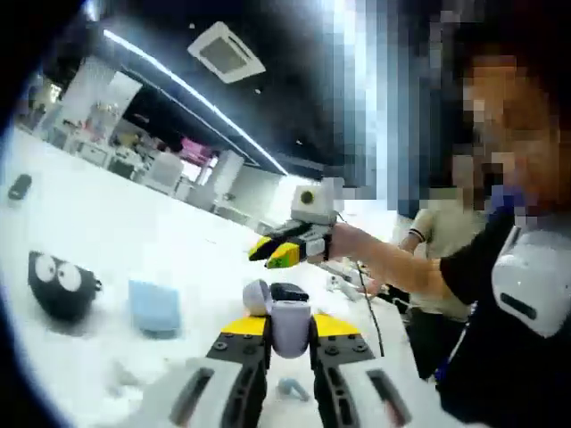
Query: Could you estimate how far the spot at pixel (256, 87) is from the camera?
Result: 2354 mm, roughly.
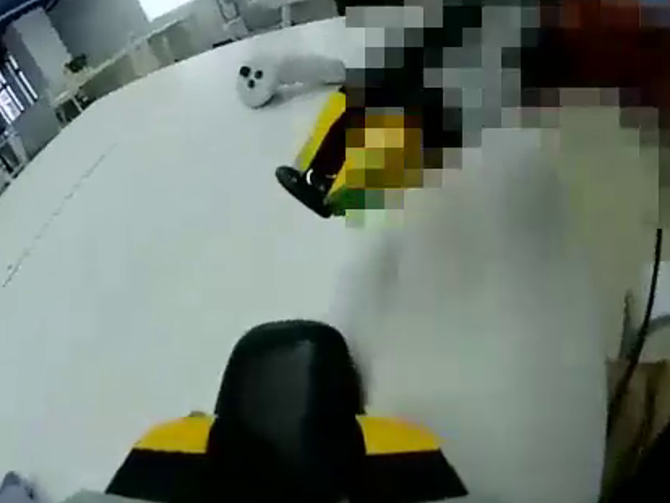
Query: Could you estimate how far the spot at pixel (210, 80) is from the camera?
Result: 531 mm, roughly.
